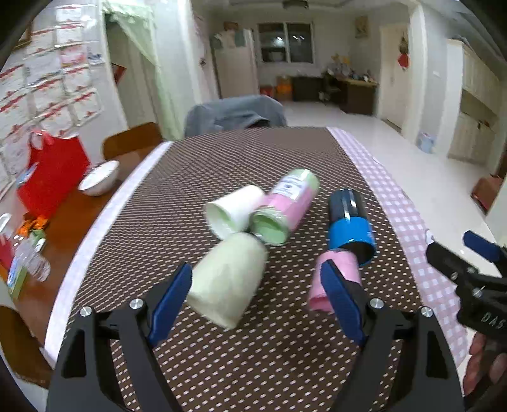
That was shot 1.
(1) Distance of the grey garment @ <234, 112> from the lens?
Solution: 86.4 cm
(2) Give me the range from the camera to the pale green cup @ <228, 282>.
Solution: 19.0 cm
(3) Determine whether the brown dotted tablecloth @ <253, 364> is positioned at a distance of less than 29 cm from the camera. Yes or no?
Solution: yes
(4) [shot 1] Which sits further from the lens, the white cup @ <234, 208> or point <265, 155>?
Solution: point <265, 155>
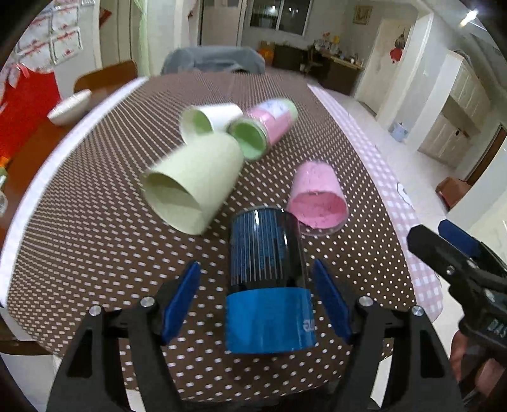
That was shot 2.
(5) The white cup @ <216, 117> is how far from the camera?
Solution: 23.6 cm
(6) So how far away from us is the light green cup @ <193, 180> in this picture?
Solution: 15.5 cm
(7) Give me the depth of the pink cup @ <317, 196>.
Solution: 18.3 cm
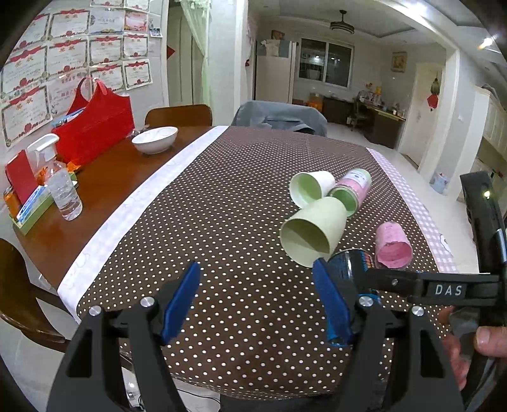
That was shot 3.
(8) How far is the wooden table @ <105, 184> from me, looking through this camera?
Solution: 42.5 cm
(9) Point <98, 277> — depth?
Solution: 21.9 cm
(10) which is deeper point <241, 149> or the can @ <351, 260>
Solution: point <241, 149>
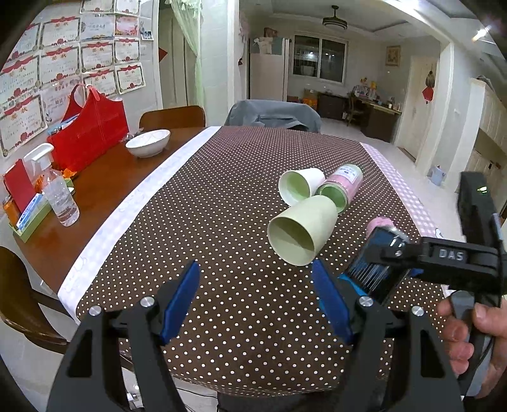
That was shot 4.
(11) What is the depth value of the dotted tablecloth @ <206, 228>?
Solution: 32.7 cm
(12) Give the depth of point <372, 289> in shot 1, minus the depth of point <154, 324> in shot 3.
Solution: 15.7 cm
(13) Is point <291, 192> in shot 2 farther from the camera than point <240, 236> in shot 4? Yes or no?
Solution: no
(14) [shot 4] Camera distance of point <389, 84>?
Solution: 291.3 cm
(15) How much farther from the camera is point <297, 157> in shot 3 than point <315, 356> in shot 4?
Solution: 38.6 cm
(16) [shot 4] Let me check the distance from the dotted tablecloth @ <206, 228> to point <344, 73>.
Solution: 534.0 cm
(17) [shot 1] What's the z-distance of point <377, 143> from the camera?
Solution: 217.6 cm
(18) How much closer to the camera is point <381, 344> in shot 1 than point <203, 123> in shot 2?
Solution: 22.0 cm
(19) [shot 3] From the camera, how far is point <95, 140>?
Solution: 57.0 cm
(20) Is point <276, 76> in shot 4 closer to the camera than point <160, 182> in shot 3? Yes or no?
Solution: no
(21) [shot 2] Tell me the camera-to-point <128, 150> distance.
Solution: 26.4 cm
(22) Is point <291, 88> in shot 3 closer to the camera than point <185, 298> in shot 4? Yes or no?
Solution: no
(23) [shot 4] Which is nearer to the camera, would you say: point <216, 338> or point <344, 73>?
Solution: point <216, 338>
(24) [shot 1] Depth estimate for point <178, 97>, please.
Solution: 188.5 cm
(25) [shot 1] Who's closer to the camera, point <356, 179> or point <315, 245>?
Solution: point <315, 245>
